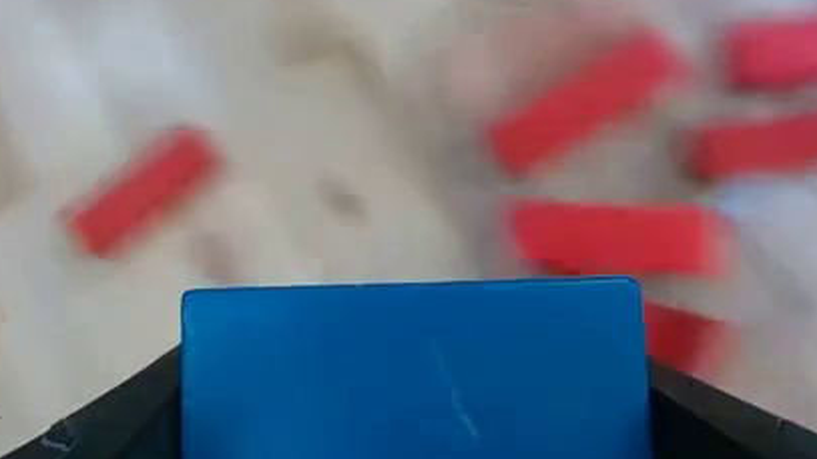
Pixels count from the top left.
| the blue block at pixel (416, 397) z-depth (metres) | 0.083 |
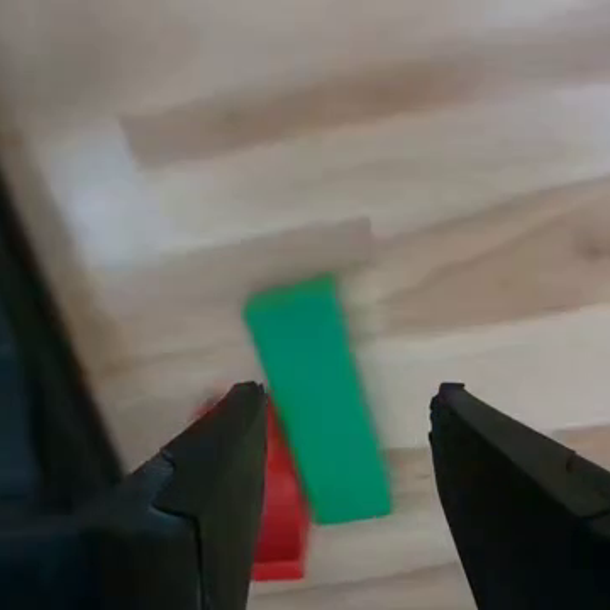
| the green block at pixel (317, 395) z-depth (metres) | 0.180 |
